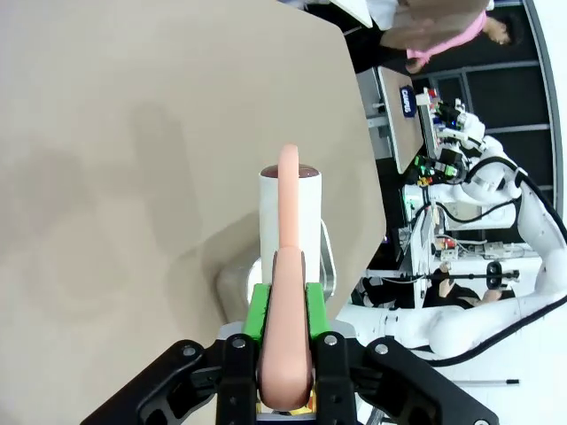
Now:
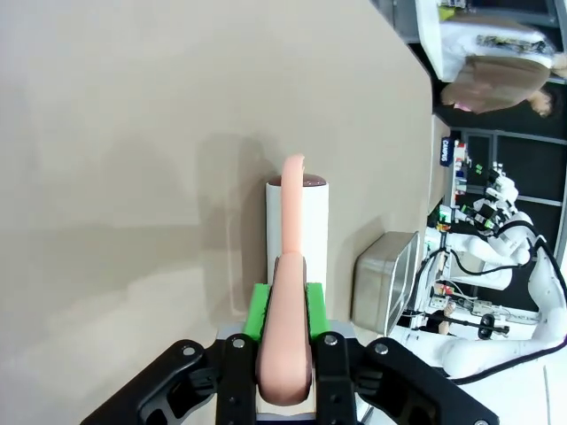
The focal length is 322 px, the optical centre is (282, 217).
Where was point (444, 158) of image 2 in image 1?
[407, 109]
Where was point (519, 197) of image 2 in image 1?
[501, 129]
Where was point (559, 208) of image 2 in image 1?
[548, 131]
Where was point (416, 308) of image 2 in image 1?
[415, 272]
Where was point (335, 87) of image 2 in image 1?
[82, 91]
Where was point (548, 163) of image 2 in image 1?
[525, 88]
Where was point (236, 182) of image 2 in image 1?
out of view
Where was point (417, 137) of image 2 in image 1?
[323, 96]
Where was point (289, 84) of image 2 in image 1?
out of view
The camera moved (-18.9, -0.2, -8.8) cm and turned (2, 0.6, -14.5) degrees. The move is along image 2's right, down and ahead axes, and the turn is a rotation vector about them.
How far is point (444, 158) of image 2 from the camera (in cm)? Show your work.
Same point in image 1: (407, 109)
Lens distortion: too large to triangulate
Depth by eye: about 196.9 cm
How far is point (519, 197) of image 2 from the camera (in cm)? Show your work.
Same point in image 1: (501, 129)
Lens distortion: too large to triangulate
Depth by eye: about 367.4 cm
